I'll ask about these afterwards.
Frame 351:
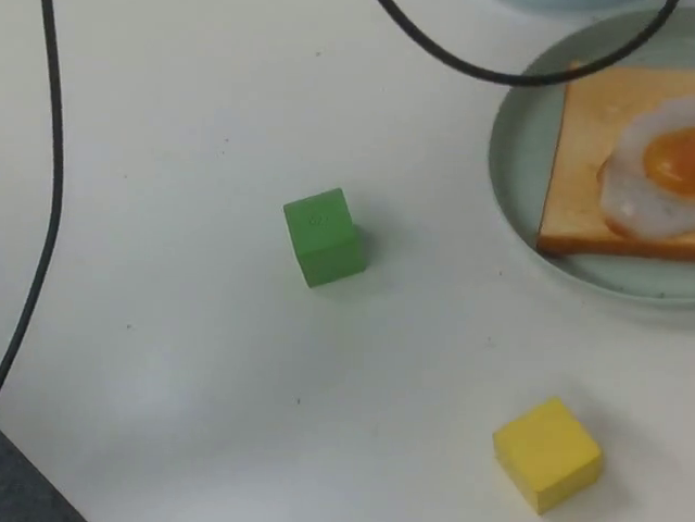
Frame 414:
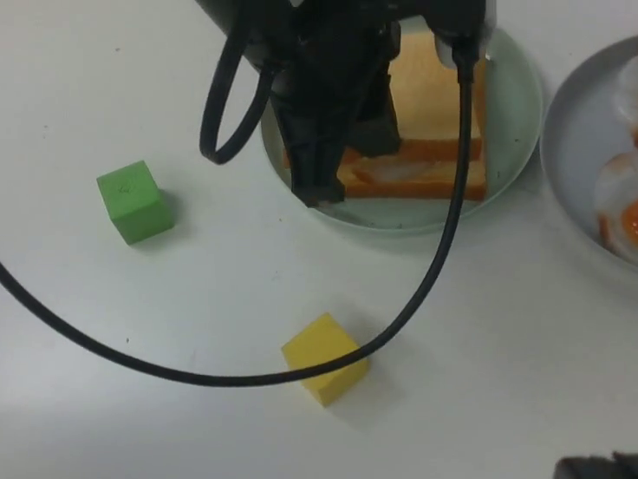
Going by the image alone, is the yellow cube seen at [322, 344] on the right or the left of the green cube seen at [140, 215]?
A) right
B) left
A
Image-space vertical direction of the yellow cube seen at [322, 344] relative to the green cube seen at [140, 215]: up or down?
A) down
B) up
A
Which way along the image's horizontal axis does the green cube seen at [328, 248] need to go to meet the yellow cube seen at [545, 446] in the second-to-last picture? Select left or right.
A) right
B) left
A
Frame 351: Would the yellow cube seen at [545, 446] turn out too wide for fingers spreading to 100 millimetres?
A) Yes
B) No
B
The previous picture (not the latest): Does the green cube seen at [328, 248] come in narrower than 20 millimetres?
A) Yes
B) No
B
